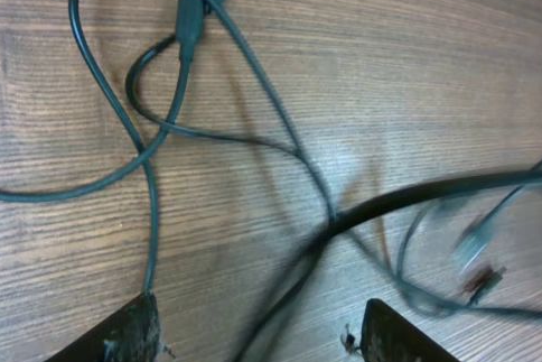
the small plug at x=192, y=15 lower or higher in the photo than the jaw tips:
higher
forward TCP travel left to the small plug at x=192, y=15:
125 mm
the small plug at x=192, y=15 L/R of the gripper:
left
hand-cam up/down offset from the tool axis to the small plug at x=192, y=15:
69 mm up
